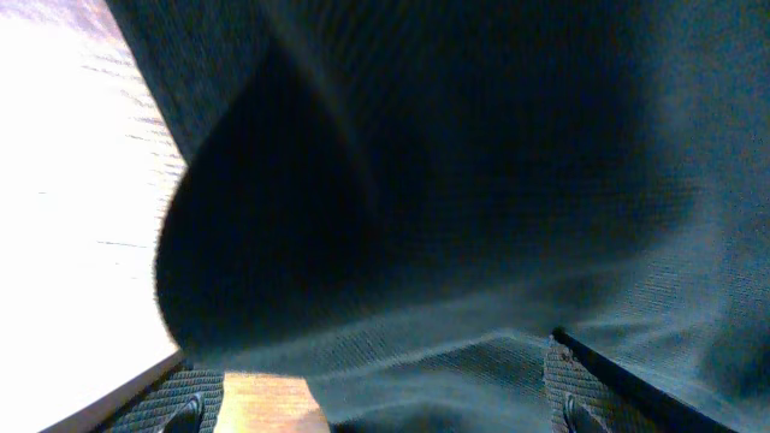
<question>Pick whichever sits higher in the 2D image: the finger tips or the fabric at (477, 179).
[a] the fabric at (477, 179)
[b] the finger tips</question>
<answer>[a] the fabric at (477, 179)</answer>
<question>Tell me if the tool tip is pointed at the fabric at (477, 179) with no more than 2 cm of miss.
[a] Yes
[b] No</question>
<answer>[b] No</answer>
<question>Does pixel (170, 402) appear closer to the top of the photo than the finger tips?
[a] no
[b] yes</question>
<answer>[a] no</answer>
